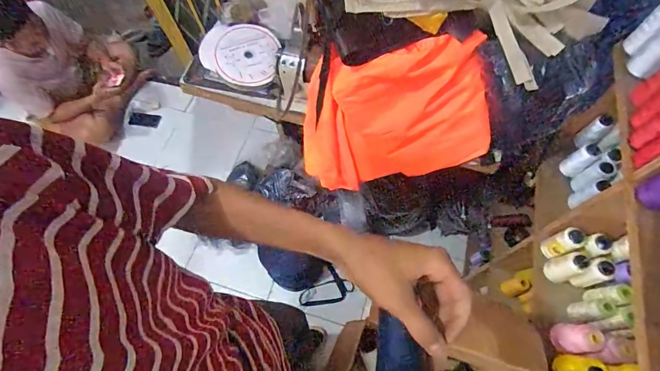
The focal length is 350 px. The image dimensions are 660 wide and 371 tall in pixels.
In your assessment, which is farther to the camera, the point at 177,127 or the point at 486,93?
the point at 177,127

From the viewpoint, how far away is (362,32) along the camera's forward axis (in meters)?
0.747

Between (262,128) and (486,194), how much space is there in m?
1.109

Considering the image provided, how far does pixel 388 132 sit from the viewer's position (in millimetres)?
915

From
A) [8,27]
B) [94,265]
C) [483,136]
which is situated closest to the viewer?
[94,265]

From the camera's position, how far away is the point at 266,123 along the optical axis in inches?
70.42

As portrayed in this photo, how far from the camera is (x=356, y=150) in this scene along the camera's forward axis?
1032 millimetres

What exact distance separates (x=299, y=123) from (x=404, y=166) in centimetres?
33.4

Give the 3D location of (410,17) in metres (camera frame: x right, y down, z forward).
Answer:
(0.167, -0.347, 0.727)

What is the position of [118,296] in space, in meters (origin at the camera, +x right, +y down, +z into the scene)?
(-0.165, 0.086, 0.274)

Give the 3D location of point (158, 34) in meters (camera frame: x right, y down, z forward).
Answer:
(-0.892, -0.788, 1.835)

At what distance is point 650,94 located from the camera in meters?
0.620

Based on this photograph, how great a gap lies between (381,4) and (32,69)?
57.75 inches

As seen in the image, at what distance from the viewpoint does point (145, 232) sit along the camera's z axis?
1.168 feet

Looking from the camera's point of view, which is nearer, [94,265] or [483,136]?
[94,265]

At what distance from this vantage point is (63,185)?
26.2cm

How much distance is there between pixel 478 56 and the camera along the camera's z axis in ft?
2.617

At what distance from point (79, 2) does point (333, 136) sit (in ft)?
5.267

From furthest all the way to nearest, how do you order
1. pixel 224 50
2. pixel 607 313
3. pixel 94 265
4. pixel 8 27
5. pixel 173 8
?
pixel 173 8, pixel 8 27, pixel 224 50, pixel 607 313, pixel 94 265

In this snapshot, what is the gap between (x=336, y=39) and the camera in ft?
2.700

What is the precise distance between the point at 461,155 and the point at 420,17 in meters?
0.361

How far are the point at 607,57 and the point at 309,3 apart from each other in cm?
65.7

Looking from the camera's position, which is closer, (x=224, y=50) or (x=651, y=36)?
(x=651, y=36)
